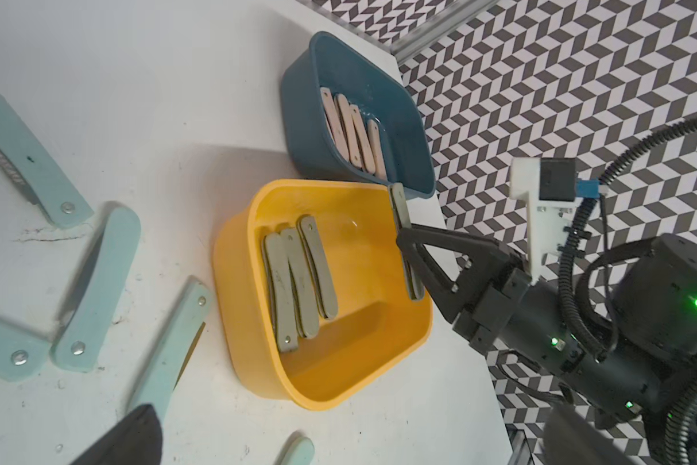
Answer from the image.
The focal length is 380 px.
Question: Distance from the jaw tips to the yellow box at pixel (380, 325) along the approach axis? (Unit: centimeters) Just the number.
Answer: 27.2

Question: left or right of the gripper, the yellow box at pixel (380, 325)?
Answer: right

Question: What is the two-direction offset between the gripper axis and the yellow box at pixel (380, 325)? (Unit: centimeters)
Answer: right 5.3 and down 23.7

